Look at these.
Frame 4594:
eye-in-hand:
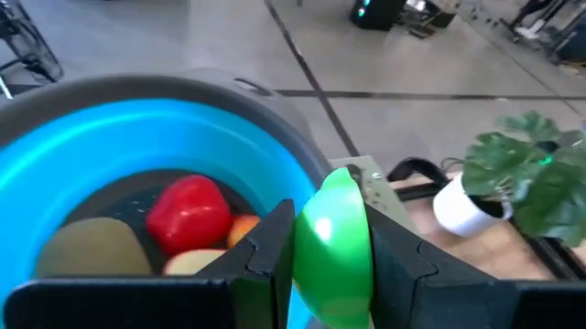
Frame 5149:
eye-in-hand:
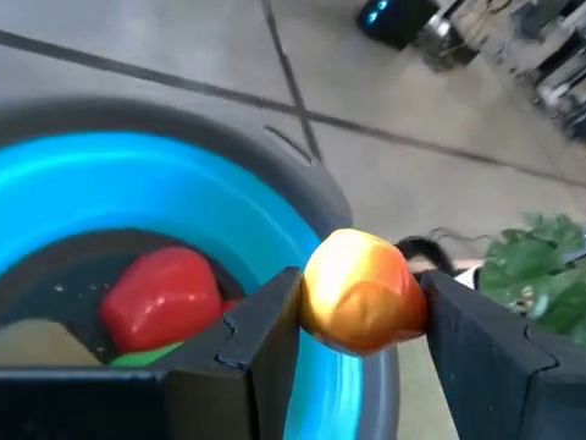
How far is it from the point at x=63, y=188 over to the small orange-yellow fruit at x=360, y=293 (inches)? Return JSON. {"value_in": 5.9}
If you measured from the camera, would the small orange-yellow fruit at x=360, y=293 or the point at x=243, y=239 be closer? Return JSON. {"value": "small orange-yellow fruit at x=360, y=293"}
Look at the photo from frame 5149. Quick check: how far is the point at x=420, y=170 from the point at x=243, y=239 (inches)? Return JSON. {"value_in": 102.9}
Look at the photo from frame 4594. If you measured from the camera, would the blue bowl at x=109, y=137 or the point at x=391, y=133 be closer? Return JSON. {"value": "blue bowl at x=109, y=137"}
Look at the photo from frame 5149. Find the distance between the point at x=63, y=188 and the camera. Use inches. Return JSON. {"value_in": 7.0}
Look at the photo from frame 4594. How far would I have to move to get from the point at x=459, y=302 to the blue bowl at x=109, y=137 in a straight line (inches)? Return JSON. {"value_in": 8.4}
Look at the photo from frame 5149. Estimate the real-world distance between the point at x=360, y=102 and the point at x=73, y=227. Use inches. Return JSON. {"value_in": 107.2}
